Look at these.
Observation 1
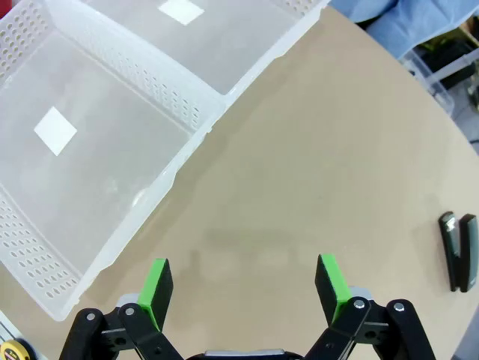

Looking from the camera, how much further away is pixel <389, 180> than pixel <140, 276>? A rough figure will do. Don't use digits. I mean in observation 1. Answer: six centimetres
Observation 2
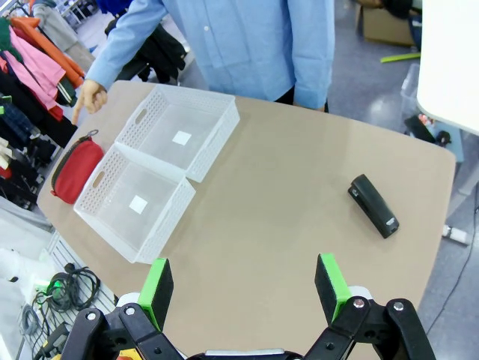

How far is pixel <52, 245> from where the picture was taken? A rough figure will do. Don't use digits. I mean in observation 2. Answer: ninety-two centimetres
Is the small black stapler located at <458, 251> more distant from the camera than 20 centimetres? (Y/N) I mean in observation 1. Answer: Y
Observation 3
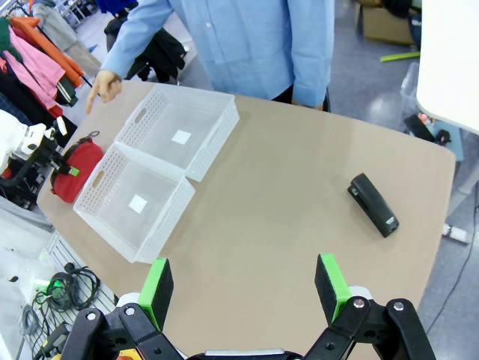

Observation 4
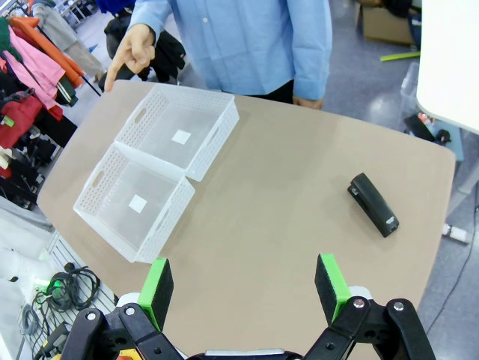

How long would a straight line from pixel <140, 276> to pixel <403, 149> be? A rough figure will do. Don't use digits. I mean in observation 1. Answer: thirty-four centimetres
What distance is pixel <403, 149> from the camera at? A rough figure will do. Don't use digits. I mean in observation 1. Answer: thirty-one centimetres
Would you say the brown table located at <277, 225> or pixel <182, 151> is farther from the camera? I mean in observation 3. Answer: pixel <182, 151>
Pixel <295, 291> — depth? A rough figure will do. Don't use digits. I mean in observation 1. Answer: twenty-six centimetres
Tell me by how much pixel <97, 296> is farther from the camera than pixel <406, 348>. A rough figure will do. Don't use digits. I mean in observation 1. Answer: sixteen centimetres
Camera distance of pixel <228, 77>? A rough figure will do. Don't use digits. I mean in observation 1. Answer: twenty-eight centimetres
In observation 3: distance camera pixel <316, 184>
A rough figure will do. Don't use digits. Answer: fifty-two centimetres
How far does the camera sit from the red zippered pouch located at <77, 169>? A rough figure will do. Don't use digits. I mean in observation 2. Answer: seventy-five centimetres
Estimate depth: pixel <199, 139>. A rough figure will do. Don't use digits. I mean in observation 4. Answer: sixty-eight centimetres
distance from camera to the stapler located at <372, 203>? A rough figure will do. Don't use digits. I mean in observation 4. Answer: forty-two centimetres
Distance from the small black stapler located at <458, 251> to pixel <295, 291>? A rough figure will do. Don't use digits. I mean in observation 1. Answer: twenty-five centimetres
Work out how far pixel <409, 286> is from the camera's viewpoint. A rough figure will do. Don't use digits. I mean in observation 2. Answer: thirty-eight centimetres
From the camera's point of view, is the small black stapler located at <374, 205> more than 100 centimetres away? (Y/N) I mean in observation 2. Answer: N
